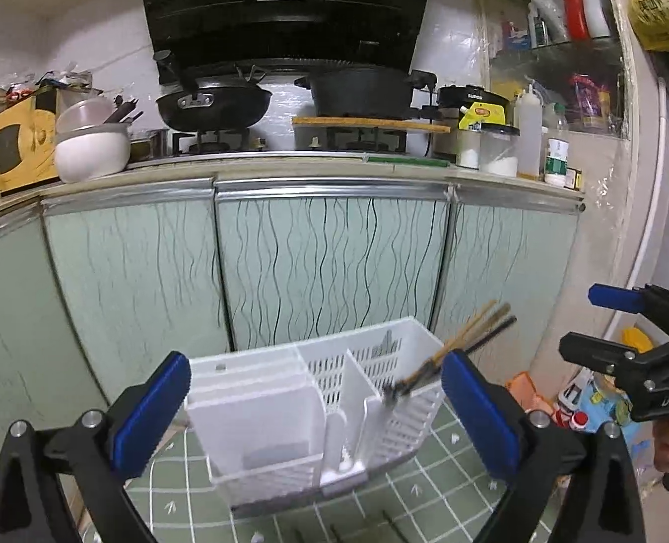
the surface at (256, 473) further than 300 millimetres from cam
No.
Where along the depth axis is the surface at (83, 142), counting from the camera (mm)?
About 408 millimetres.
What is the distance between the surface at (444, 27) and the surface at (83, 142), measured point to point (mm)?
About 1265 millimetres.
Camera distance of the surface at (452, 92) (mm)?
About 795 millimetres.
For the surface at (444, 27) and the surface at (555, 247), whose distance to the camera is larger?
The surface at (444, 27).
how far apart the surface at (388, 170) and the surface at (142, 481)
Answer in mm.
About 619 millimetres.
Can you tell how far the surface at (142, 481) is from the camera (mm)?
About 254 millimetres.
